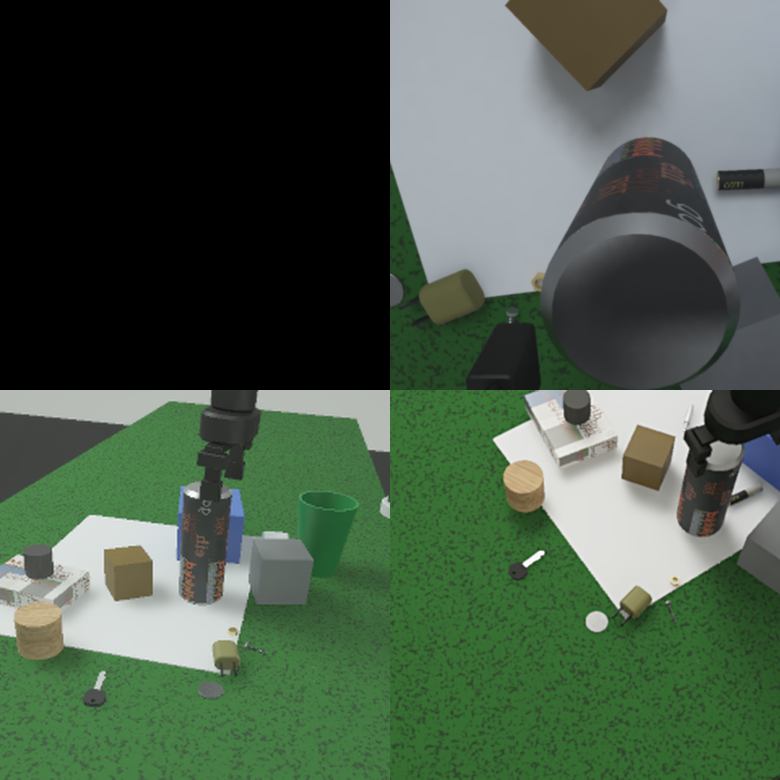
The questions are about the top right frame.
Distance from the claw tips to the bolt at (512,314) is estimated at 7 inches.
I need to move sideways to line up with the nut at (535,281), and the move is 3 inches left.
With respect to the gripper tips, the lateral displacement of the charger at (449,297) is 5 inches left.
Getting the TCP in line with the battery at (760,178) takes 2 inches right and 1 inch up.
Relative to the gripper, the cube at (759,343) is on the right.
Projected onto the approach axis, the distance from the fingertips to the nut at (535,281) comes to 5 inches.
